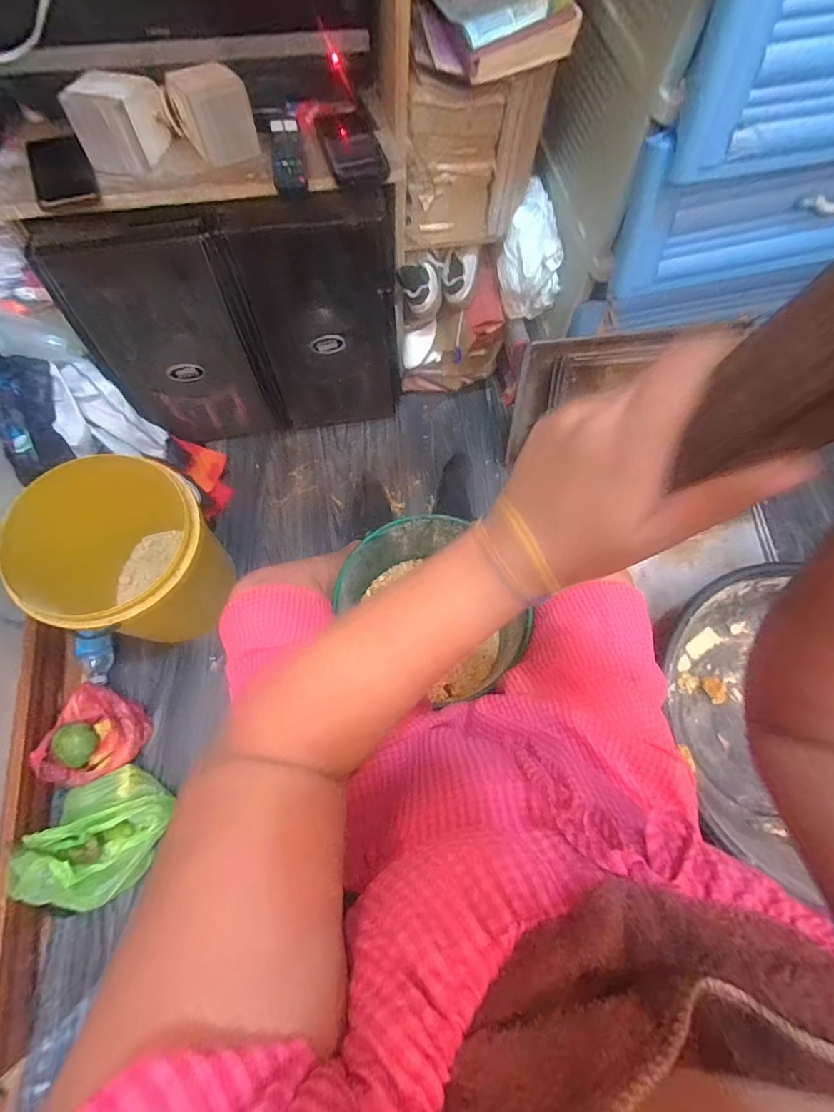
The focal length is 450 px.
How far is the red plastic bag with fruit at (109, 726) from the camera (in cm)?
83.6
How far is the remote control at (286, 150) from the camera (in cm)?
66.2
